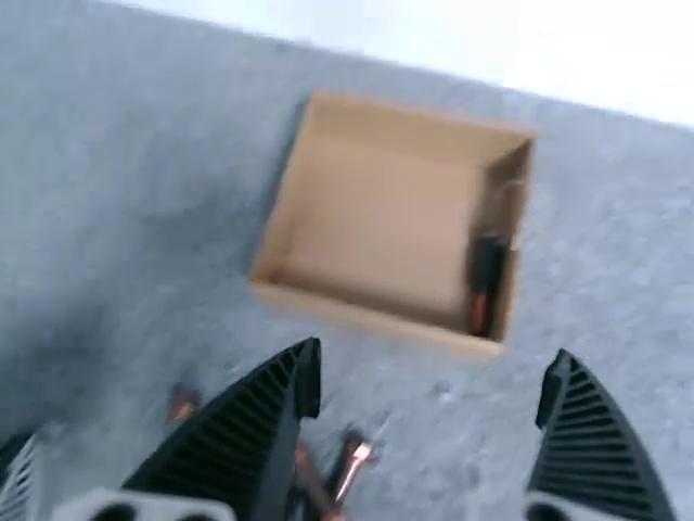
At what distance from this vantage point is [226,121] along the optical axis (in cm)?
40.0

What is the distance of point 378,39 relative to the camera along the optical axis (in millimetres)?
404

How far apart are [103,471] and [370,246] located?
225mm

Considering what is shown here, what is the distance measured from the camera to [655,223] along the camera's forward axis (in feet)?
1.140

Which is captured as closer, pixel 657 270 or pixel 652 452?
pixel 652 452

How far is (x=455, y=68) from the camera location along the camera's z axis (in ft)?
1.320

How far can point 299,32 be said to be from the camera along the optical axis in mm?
422

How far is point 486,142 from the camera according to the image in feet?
1.140

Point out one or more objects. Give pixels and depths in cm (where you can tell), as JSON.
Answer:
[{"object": "bolts", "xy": [352, 456], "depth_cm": 29.6}, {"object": "box", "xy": [363, 309]}]

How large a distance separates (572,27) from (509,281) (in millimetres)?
193

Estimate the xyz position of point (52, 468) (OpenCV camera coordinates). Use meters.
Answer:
(-0.196, 0.132, 0.311)

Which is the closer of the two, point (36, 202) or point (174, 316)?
point (174, 316)

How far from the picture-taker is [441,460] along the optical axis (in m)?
0.299

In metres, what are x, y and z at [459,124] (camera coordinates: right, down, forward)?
(0.069, -0.095, 0.340)

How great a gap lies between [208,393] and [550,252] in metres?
0.251

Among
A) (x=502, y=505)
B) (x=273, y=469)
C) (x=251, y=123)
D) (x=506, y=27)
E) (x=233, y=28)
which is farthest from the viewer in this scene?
(x=233, y=28)

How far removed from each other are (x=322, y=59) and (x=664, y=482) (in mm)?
390

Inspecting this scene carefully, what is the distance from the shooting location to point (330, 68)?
0.413 meters
